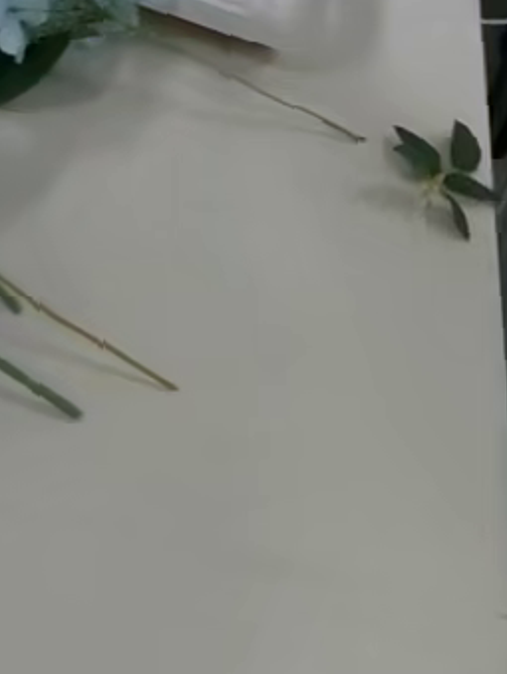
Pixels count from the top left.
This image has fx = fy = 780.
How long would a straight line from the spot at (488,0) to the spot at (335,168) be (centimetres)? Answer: about 233.9 cm
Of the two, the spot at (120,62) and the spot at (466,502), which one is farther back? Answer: the spot at (120,62)
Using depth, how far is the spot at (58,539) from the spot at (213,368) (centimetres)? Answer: about 14.0 cm
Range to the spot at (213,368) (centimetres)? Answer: about 47.2 cm
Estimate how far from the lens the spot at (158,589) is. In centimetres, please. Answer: about 37.5 cm
